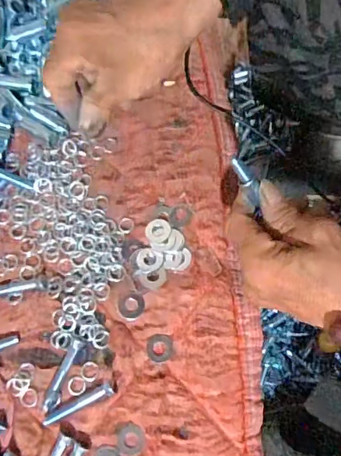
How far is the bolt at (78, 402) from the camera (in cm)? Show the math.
Edges: (43, 422), (113, 386)
Real size ≈ 5.9 cm
Apparent size = √((113 − 43)² + (422 − 386)²) = 79 px
Focal length ≈ 480 px
Depth = focal length × real size / apparent size = 480 × 5.9 / 79 = 35.8 cm
